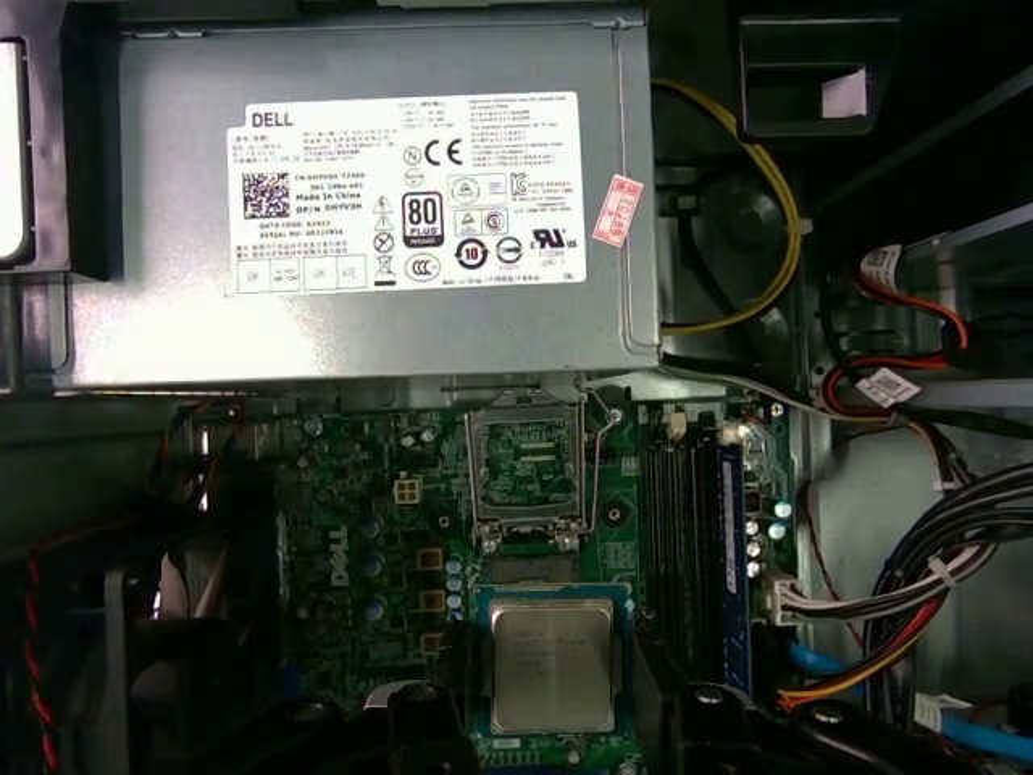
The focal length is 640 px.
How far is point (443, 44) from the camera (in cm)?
14.0
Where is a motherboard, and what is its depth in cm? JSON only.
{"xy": [522, 517], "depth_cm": 28.0}
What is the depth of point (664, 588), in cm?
27.9
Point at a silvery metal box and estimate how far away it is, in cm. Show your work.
Position in the image: (163, 323)
Edges: (125, 203), (651, 186)
Apparent span = √((651 − 125)² + (203 − 186)²) = 526 px
True span ≈ 11.6 cm
Distance from the camera = focal length × true span ÷ apparent span = 640 × 11.6 ÷ 526 = 14.1 cm
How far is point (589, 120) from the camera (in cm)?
14.1
